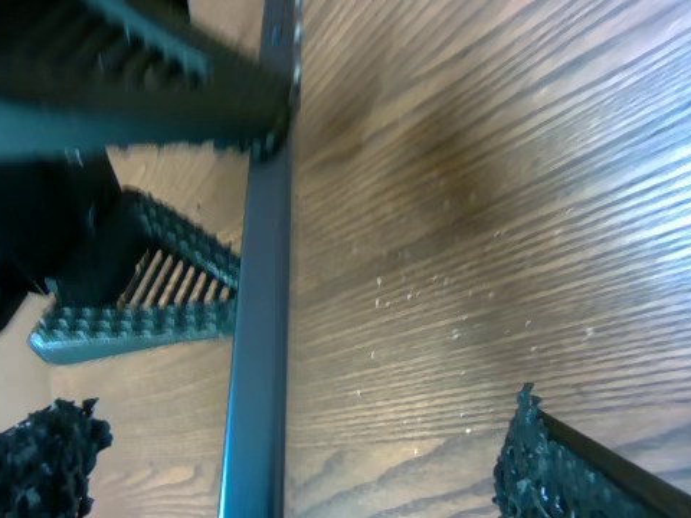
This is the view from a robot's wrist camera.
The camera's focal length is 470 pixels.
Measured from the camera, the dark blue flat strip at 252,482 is 5.9 cm away.
